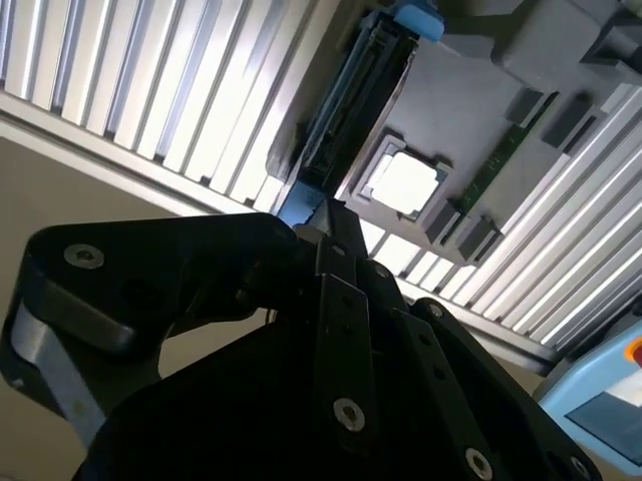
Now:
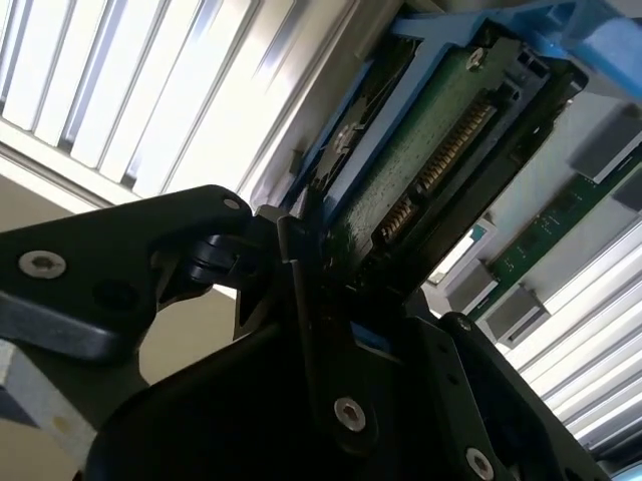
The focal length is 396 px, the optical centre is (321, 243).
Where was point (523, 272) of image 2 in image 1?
[475, 200]
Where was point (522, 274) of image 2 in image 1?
[475, 202]
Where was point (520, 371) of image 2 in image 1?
[492, 293]
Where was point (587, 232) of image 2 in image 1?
[527, 169]
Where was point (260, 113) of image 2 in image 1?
[262, 98]
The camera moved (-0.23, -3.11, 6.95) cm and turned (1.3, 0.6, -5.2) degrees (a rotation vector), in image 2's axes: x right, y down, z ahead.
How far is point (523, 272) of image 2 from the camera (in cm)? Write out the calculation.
In image 1: (475, 200)
Lens distortion: small
Corrected for the turn = (475, 200) rotated by (-1.3, -0.6, 5.2) degrees = (473, 223)
Parallax in x = 473 - 523 = -50 px
Pixels from centre = 473 - 321 = 152 px
Depth = (focal length * move right - pixels from centre * move ahead) / parallax = (396 * (-0.23) - 152 * 6.95) / (-50) = (-91.08 - 1056.4) / (-50) = -1147.48 / (-50) = 22.9 cm
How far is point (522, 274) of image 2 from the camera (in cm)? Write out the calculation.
In image 1: (475, 202)
Lens distortion: small
Corrected for the turn = (475, 202) rotated by (-1.3, -0.6, 5.2) degrees = (473, 225)
Parallax in x = 473 - 522 = -49 px
Pixels from centre = 473 - 321 = 152 px
Depth = (focal length * move right - pixels from centre * move ahead) / parallax = (396 * (-0.23) - 152 * 6.95) / (-49) = (-91.08 - 1056.4) / (-49) = -1147.48 / (-49) = 23.4 cm
